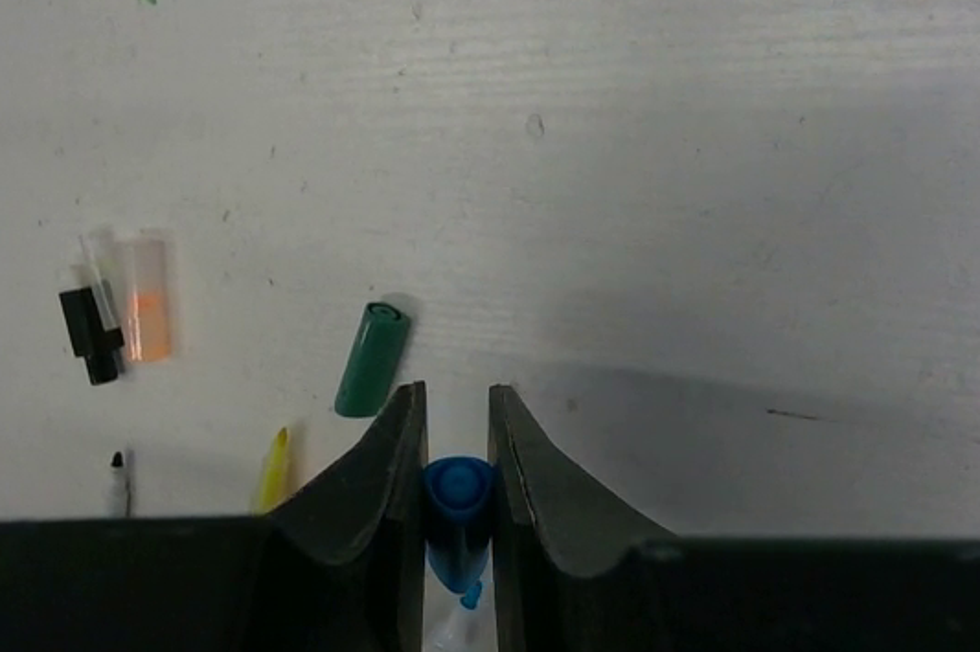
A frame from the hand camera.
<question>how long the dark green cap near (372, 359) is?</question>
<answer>3.2 centimetres</answer>
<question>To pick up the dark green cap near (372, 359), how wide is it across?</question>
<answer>1.4 centimetres</answer>
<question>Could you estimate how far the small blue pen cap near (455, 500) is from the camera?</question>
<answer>11.6 centimetres</answer>
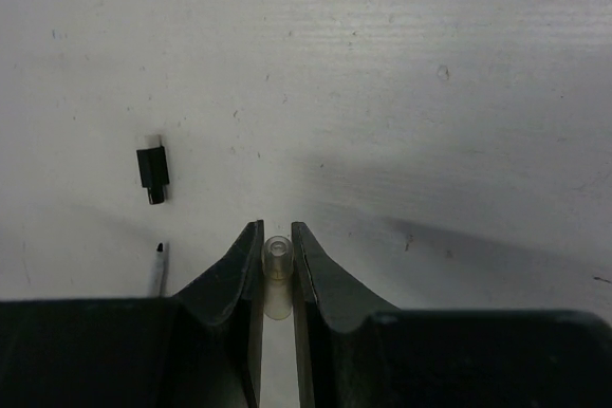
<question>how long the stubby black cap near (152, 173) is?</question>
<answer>3.2 centimetres</answer>
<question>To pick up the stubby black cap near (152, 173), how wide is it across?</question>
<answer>1.5 centimetres</answer>
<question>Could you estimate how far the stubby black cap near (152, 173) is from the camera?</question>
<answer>23.9 centimetres</answer>
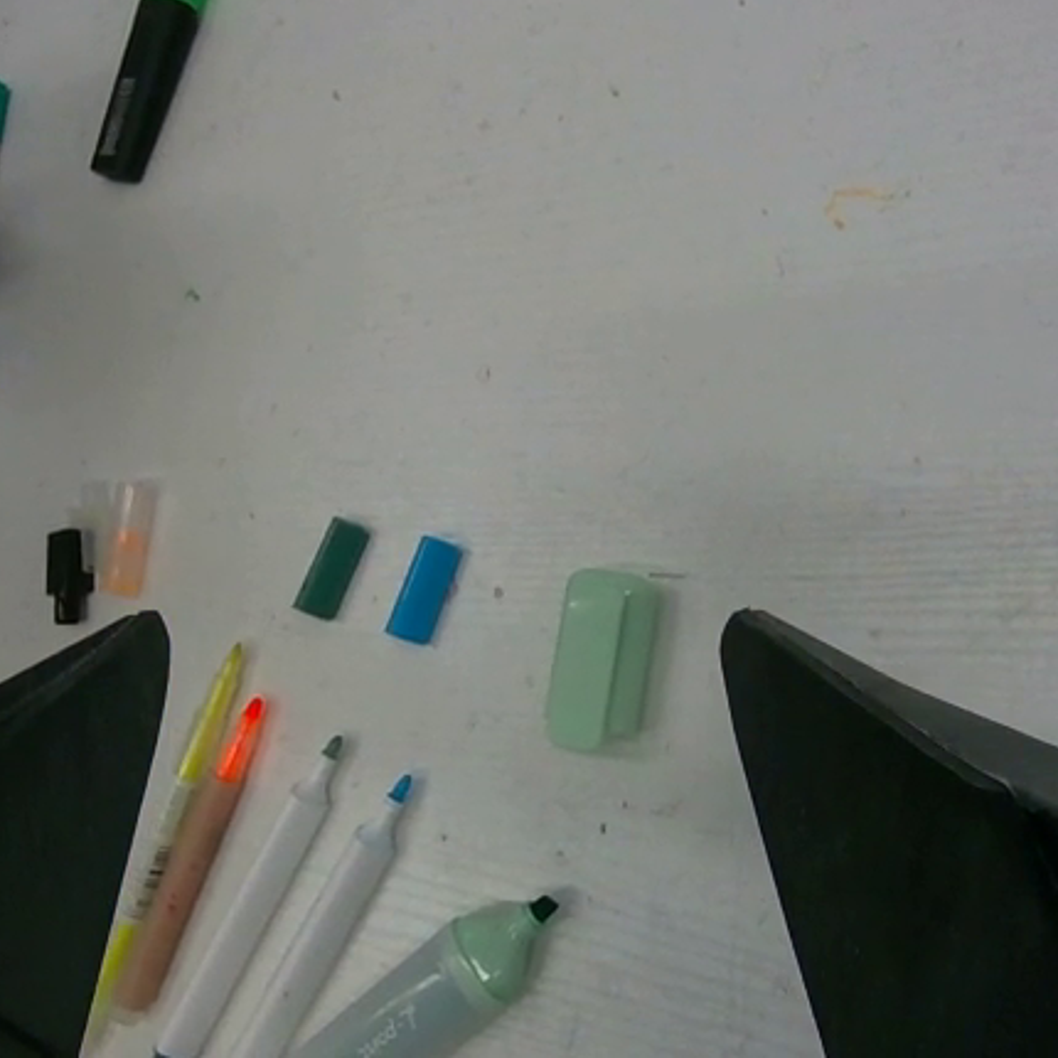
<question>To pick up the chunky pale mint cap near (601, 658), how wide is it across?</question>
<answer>2.3 centimetres</answer>
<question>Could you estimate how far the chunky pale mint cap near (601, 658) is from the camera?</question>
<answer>23.8 centimetres</answer>
